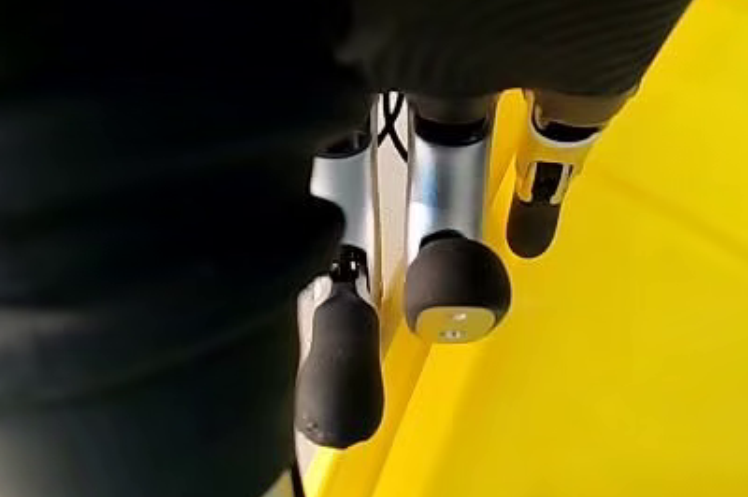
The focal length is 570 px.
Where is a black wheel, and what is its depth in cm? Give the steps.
Location: (532, 221)
Edge pixels: (506, 225), (554, 233)
Size in the image = sqrt((554 - 506)^2 + (233 - 225)^2) = 49 px
Actual size ≈ 1.3 cm
Depth = focal length * actual size / size in the image = 570 * 1.3 / 49 = 15.1 cm
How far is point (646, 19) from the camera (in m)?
0.069
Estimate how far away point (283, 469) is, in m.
0.070
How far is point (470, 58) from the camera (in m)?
0.070
